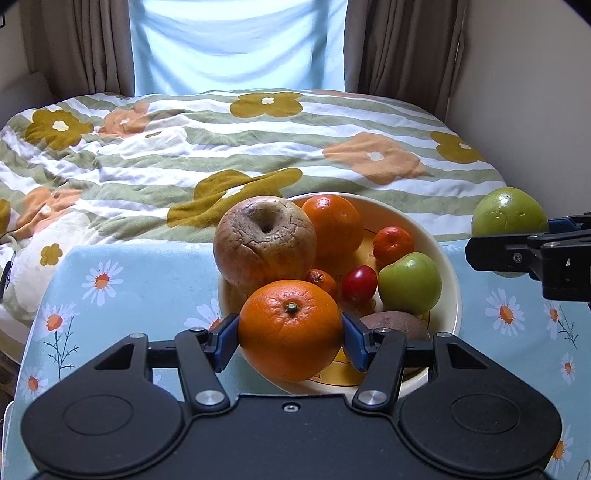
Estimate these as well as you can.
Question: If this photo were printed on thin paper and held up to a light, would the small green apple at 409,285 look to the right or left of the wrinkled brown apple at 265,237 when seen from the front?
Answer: right

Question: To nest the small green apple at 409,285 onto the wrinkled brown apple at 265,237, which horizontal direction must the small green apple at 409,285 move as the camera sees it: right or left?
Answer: left

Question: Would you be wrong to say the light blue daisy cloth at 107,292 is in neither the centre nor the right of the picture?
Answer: no

